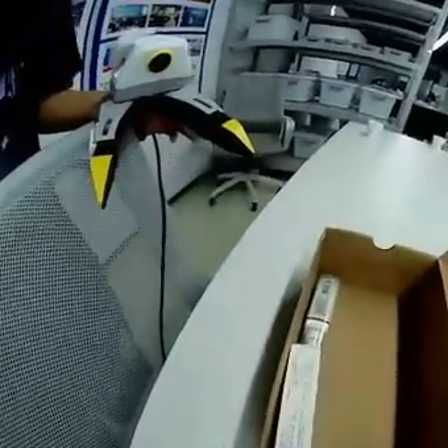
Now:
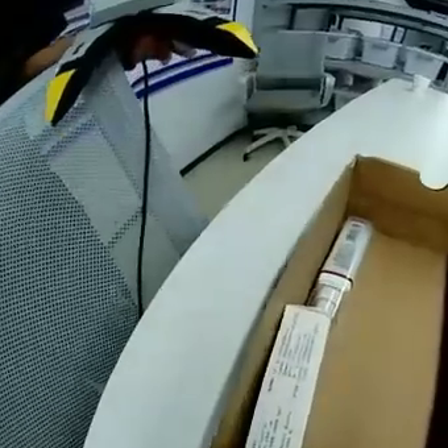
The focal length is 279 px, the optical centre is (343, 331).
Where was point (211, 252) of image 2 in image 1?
[217, 305]
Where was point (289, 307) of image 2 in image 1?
[293, 346]
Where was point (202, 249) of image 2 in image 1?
[209, 303]
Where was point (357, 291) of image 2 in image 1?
[333, 330]
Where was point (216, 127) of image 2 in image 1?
[183, 173]
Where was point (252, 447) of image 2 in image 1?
[281, 432]
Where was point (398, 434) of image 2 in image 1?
[372, 428]
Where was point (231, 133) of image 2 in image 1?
[196, 177]
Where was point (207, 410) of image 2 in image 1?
[233, 424]
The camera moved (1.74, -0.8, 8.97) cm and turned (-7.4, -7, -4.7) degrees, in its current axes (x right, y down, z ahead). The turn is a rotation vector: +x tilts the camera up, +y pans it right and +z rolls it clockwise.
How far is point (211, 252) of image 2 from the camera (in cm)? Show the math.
In image 1: (217, 305)
Lens distortion: too large to triangulate
Estimated depth ~ 25.0 cm
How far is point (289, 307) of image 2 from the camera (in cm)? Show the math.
In image 1: (293, 346)
Lens distortion: small
Corrected for the turn = (293, 346) rotated by (7.4, 7, 4.7) degrees = (328, 307)
Parallax in x = 328 - 289 = 39 px
Pixels from centre = 328 - 343 = -15 px
Depth = (focal length * move right - pixels from centre * move ahead) / parallax = (279 * 1.74 - (-15) * 8.97) / 39 = (485.46 - (-134.55)) / 39 = 620.01 / 39 = 15.9 cm
